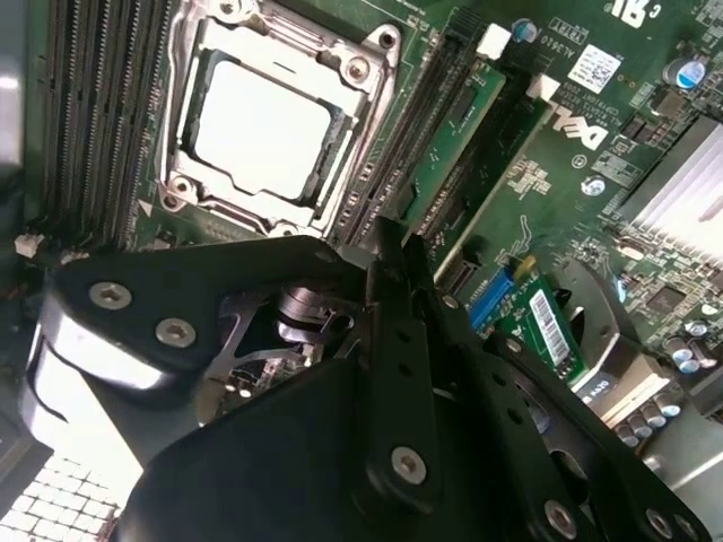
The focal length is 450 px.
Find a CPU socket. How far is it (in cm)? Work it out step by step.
Position in the image: (285, 104)
Endpoints: (181, 99), (373, 139)
Size in the image = sqrt((373 - 181)^2 + (139 - 99)^2) = 196 px
Real size: about 7.2 cm
Depth = focal length * real size / size in the image = 450 * 7.2 / 196 = 16.5 cm
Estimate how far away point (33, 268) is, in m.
0.22
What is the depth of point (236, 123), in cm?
16.3
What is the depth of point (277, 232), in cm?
18.6
